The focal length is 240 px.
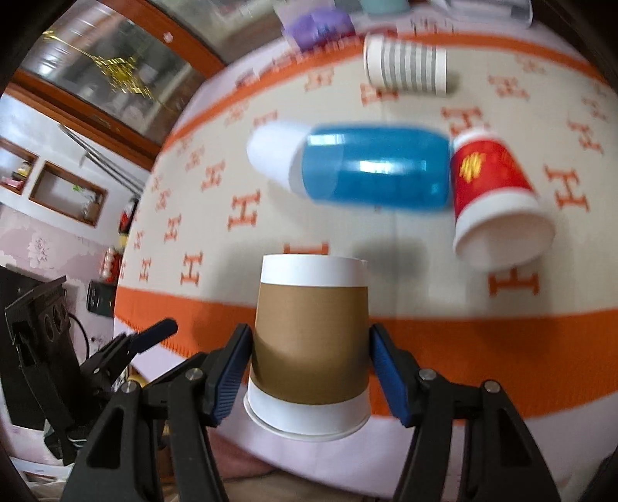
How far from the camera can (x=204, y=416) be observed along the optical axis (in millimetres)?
60

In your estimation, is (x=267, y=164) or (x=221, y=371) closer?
(x=221, y=371)

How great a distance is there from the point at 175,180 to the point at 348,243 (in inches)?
15.70

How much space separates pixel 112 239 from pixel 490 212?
1.758 metres

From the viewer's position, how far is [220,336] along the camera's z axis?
23.2cm

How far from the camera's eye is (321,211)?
0.212 metres

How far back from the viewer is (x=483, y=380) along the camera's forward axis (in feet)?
0.378

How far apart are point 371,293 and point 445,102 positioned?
220mm

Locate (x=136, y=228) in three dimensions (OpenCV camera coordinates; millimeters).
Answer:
(-416, -92, 454)

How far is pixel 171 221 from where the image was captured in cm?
35.5

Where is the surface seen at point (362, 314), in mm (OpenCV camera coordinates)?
(24, 22, 106)

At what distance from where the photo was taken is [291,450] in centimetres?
16.5

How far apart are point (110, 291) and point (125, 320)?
98.1 centimetres

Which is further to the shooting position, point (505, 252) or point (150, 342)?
point (150, 342)

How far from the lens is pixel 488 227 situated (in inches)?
4.10

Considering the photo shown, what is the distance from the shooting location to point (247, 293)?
229 millimetres

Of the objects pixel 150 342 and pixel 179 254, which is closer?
pixel 150 342
